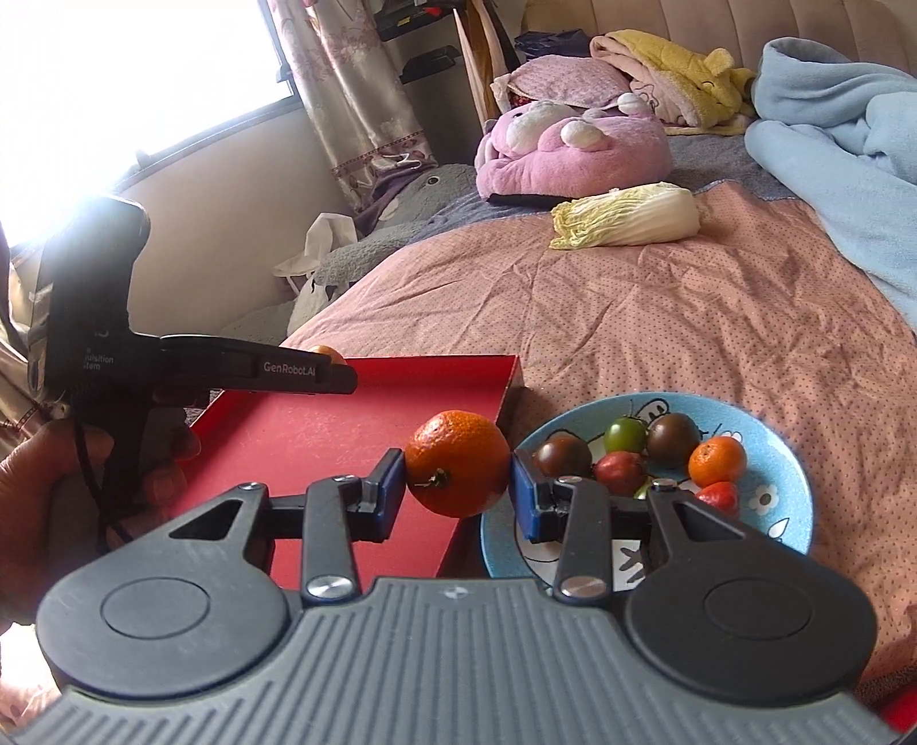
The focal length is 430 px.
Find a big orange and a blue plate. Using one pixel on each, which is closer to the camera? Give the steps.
Big orange: at (457, 459), depth ≈ 12.9 cm
Blue plate: at (775, 497), depth ≈ 20.0 cm
Comparison: 12.9 < 20.0
Closer: big orange
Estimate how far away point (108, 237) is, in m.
0.115
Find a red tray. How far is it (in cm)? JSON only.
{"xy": [281, 440], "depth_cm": 39.9}
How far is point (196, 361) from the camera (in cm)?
14.3
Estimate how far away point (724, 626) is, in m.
0.041
